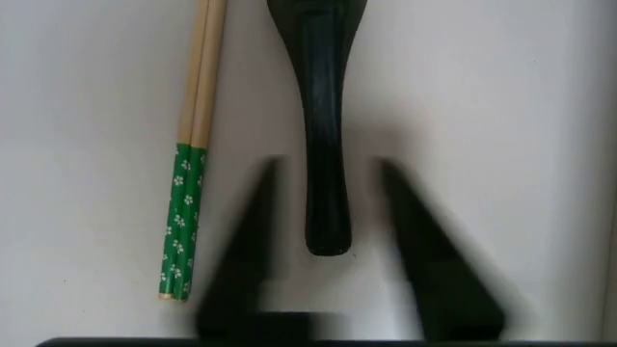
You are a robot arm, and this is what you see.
[request] quick q: the point at (324, 200) under 10 inches from the cam? Yes or no?
[reply] Yes
[request] Please tell me the depth of the point at (58, 281) as seen from the camera. [inches]
[reply] 6.7 inches
[request] How far does the camera sit from the point at (409, 153) in inches?
[reply] 6.4 inches
[request] For this image, determine the depth of the point at (430, 169). [inches]
[reply] 6.5 inches
